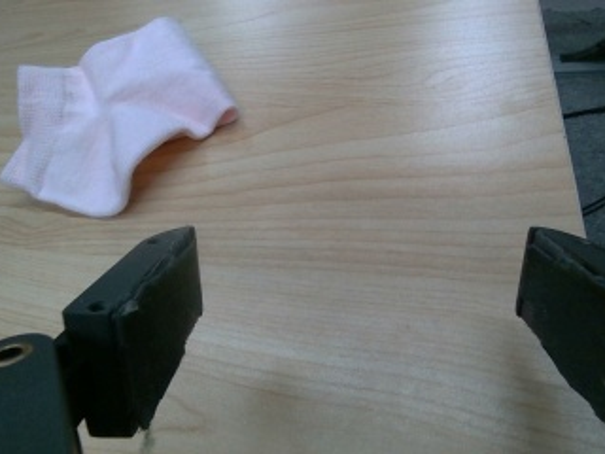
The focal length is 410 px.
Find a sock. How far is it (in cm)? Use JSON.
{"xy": [104, 108], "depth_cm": 18.7}
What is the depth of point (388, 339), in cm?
11.6
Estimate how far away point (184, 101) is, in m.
0.19
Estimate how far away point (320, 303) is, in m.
0.13
